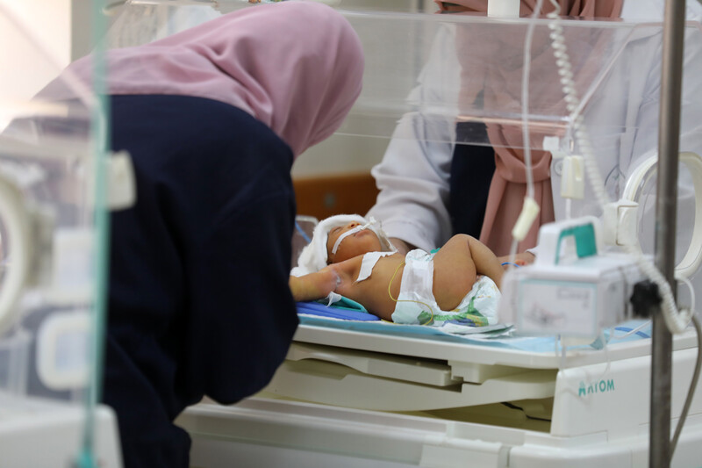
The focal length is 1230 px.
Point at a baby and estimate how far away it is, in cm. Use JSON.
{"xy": [397, 275], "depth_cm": 221.7}
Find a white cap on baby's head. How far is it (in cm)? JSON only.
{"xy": [319, 242], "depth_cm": 238.4}
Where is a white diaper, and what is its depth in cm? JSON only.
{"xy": [426, 304], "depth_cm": 216.0}
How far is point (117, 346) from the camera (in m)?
1.53
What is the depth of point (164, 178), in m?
1.55
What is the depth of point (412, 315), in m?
2.13
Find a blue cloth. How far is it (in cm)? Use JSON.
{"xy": [335, 312], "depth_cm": 213.7}
